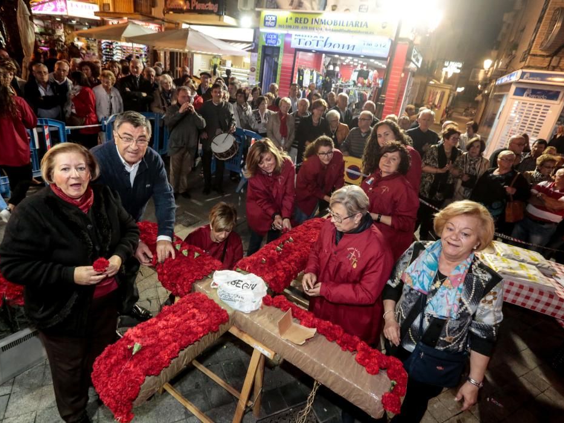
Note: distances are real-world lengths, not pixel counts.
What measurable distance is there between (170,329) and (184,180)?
5.54 metres

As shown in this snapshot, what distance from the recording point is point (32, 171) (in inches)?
238

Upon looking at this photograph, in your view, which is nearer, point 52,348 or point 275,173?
point 52,348

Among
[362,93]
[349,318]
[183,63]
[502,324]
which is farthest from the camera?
[183,63]

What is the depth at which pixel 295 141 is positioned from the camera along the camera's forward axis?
849cm

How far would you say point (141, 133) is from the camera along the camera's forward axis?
2697mm

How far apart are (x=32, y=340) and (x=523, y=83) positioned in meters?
20.2

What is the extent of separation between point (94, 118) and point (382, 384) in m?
8.13

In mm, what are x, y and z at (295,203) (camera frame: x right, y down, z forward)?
(220, -131, 4873)

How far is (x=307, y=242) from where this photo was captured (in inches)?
138

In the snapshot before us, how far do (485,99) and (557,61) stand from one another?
18.7m

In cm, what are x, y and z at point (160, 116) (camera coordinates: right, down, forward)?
(-334, -261, 836)

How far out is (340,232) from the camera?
8.63ft

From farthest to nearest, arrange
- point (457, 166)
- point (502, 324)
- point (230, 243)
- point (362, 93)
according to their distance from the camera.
point (362, 93), point (457, 166), point (502, 324), point (230, 243)

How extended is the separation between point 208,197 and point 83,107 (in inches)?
139

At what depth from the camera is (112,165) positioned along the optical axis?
2797mm

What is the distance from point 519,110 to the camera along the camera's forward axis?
15.2 metres

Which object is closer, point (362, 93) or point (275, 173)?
point (275, 173)

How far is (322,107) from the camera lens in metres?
7.89

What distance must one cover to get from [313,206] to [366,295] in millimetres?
2645

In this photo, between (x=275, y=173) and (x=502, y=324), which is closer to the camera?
(x=275, y=173)

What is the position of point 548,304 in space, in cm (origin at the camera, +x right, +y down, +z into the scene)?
(303, 106, 349)

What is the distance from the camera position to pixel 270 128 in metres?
8.09
